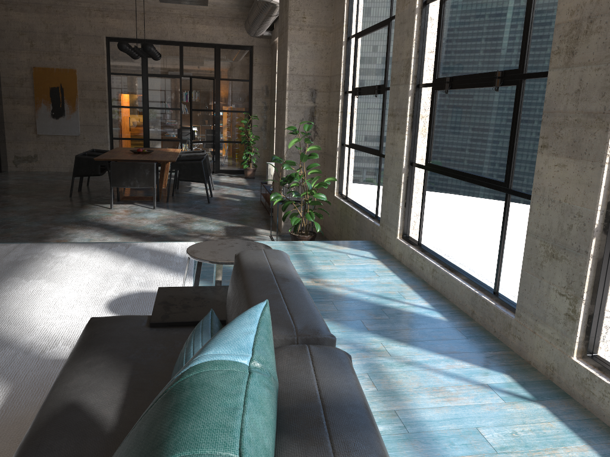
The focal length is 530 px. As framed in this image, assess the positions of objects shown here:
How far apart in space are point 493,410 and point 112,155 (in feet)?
27.5

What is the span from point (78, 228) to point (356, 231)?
3.82 m

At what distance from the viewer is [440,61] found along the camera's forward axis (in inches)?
152

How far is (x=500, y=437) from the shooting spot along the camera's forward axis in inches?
80.7

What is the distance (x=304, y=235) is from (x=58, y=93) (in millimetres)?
8774

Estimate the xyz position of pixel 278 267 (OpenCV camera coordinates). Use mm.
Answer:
(-89, 131, 1780)

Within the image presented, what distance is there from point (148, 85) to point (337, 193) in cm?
784

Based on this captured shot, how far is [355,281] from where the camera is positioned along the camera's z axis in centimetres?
387

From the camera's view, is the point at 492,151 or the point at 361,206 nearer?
the point at 492,151

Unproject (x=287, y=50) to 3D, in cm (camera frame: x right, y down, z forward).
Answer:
(-22, -227, 673)

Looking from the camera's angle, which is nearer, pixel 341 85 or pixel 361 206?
pixel 361 206

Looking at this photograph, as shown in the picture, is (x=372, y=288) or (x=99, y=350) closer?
(x=99, y=350)

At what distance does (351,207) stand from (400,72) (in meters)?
1.86

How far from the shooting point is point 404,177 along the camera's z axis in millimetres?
4411

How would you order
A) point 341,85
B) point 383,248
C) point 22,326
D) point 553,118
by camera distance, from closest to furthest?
point 553,118
point 22,326
point 383,248
point 341,85

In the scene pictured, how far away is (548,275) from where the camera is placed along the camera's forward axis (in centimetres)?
254

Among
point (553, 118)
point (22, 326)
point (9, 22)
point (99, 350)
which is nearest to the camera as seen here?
point (99, 350)

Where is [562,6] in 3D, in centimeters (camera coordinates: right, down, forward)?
(119, -102, 244)

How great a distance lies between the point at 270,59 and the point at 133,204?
19.1ft

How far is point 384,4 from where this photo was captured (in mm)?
5033

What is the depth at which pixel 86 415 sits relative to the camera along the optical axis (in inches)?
56.0

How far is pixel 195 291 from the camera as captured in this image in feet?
7.79

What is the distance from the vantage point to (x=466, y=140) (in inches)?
136
